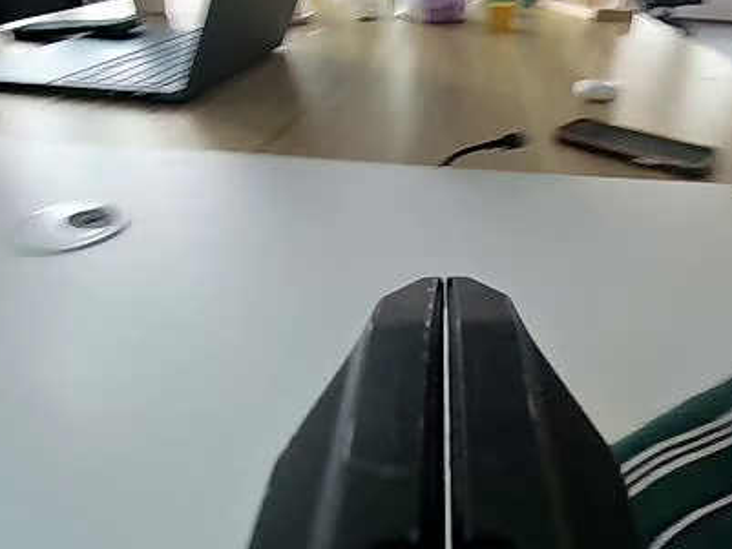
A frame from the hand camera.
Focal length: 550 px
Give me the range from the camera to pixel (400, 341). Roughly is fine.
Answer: Depth: 7 centimetres.
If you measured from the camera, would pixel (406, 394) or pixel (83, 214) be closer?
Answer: pixel (406, 394)
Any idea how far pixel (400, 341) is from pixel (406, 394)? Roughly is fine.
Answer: 1 centimetre
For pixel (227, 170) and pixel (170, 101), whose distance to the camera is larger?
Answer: I think pixel (170, 101).
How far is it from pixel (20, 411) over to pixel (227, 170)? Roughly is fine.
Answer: Roughly 24 centimetres in a straight line.
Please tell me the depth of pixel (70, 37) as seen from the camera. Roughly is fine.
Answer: Roughly 85 centimetres.
